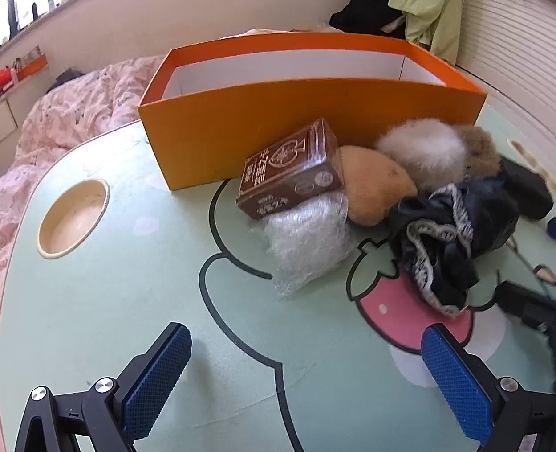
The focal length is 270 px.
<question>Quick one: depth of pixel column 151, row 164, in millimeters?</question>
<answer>Around 234 mm</answer>
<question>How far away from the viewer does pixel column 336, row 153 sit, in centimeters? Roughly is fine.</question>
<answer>Around 15 cm</answer>
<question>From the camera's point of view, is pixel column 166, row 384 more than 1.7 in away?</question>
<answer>Yes</answer>
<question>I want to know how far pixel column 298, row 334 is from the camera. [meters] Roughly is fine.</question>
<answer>Around 0.13 m</answer>
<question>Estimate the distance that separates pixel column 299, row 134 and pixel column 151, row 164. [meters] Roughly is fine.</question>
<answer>Around 0.15 m</answer>
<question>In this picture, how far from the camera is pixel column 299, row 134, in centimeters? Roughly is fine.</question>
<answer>Around 17 cm</answer>
